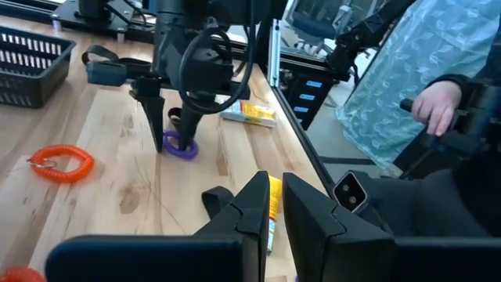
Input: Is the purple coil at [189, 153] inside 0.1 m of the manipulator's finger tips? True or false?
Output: false
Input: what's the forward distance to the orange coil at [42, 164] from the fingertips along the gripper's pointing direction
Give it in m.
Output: 0.13 m more.
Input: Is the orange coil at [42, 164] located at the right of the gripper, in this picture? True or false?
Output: false
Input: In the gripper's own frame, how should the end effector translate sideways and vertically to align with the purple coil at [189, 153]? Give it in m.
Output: In the gripper's frame, pointing the fingers straight at the purple coil at [189, 153] calls for a shift of 0.09 m to the left and 0.07 m down.
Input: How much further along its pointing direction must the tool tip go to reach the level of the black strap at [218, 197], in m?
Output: Something like 0.13 m.
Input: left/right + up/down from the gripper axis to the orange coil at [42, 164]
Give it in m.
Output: Move 0.22 m to the left and 0.05 m down.
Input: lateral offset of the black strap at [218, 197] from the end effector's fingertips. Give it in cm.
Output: From here, 5 cm to the left.
